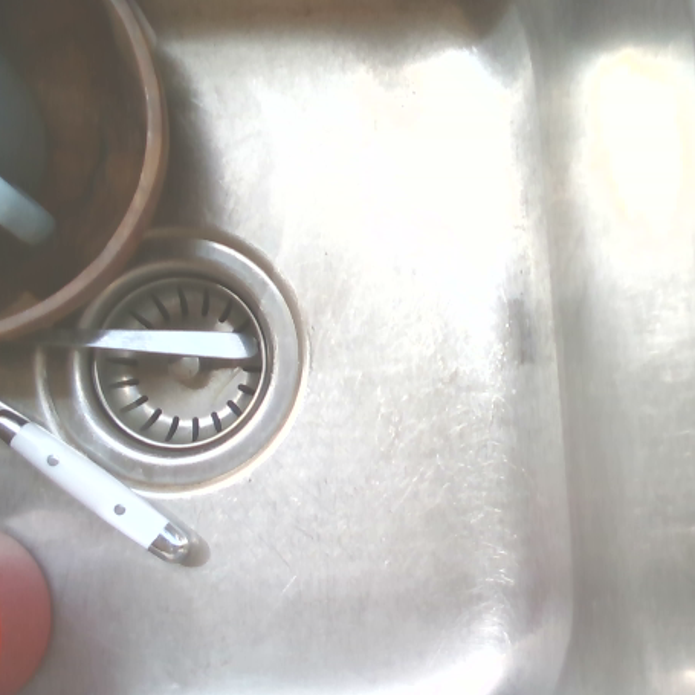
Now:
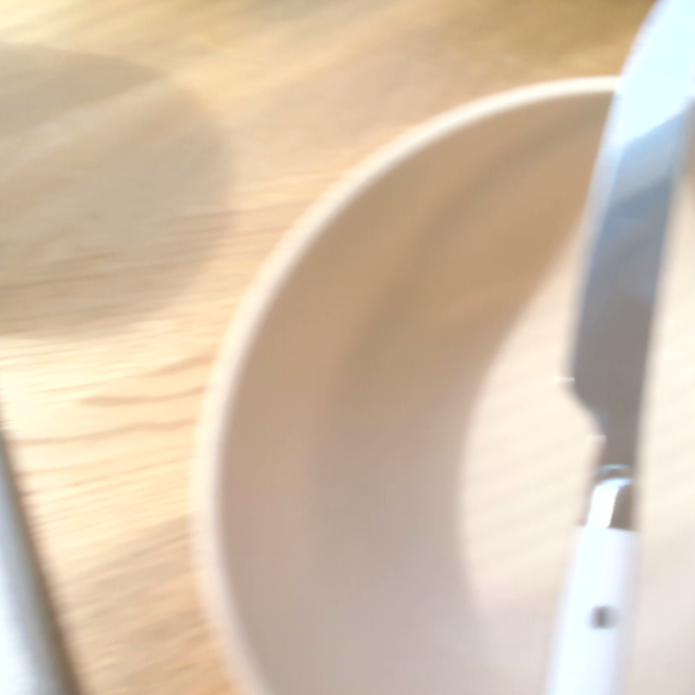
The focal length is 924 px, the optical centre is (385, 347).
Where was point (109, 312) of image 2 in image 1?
out of view
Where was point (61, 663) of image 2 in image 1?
out of view
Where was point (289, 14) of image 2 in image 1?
out of view
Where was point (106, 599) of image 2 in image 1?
out of view
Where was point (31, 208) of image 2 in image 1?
out of view
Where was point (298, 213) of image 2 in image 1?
out of view
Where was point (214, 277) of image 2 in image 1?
out of view
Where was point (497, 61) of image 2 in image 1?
out of view
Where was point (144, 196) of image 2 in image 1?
out of view
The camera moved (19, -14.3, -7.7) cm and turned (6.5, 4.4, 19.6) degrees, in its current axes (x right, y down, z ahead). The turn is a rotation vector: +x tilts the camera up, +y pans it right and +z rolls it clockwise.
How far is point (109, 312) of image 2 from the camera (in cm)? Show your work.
Match in image 1: out of view, so can't triangulate
Estimated depth ≈ 28.4 cm
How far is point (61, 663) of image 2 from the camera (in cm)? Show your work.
Match in image 1: out of view, so can't triangulate
Estimated depth ≈ 26.8 cm
